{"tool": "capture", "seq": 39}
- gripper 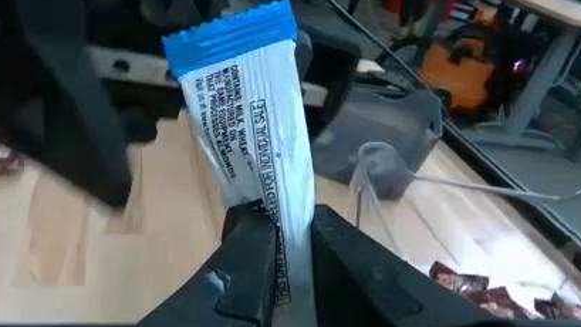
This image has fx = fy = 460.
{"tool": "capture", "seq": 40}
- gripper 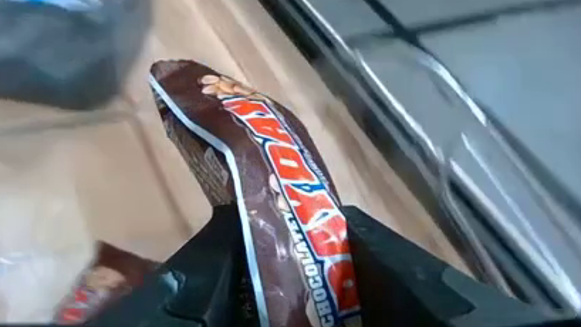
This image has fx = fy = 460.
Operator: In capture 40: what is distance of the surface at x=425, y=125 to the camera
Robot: roughly 311 millimeters
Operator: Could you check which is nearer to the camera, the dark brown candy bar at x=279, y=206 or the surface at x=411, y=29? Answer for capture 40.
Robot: the dark brown candy bar at x=279, y=206
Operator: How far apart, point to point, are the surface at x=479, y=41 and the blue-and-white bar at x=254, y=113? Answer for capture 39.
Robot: roughly 3295 millimeters
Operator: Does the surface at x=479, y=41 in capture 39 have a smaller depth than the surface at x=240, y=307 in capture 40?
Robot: no
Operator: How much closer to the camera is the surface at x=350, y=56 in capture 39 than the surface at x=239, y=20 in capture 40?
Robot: 169 millimeters
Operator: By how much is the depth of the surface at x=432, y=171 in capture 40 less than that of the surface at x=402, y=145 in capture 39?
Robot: 179 millimeters
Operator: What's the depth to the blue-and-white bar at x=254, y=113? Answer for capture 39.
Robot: roughly 100 millimeters
